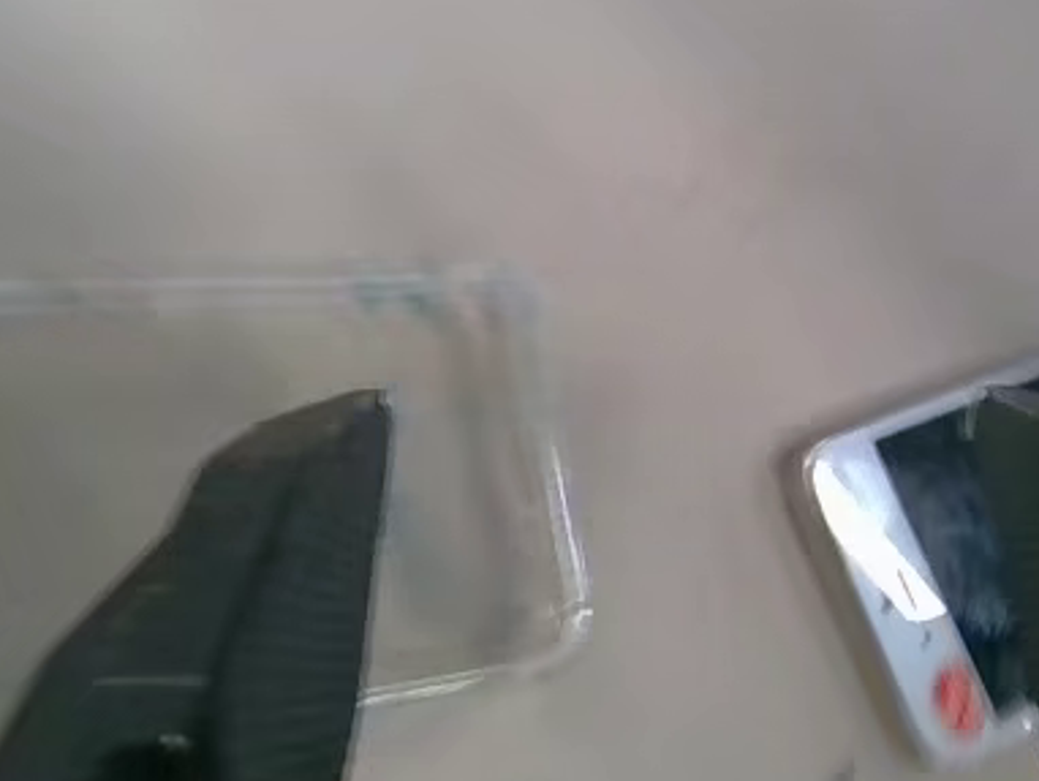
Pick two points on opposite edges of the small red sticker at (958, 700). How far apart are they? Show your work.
True size ≈ 1.1 cm
Endpoints: (958, 665), (958, 736)
Size in the image = 736 − 665 = 71 px
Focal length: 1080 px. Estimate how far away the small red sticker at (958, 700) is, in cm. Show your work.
Depth = focal length × true size ÷ size in the image = 1080 × 1.1 ÷ 71 = 16.7 cm
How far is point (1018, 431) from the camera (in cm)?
9.3
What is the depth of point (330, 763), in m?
0.081
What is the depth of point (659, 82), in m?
0.195
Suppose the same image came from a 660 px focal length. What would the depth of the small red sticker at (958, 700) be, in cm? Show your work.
Depth = focal length × true size ÷ size in the image = 660 × 1.1 ÷ 71 = 10.2 cm
